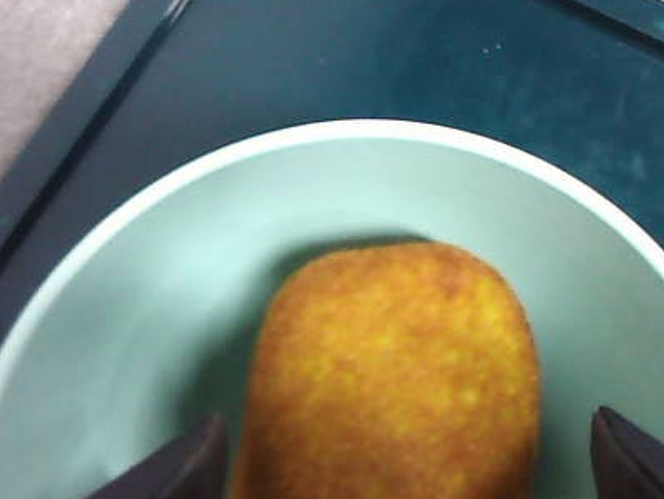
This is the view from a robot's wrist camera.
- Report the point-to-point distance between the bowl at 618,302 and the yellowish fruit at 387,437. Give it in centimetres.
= 4.7
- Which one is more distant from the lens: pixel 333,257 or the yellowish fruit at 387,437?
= pixel 333,257
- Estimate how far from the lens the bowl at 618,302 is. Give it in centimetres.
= 13.0
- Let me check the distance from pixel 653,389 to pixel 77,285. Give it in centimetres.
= 9.8
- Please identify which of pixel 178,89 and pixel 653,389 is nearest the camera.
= pixel 653,389
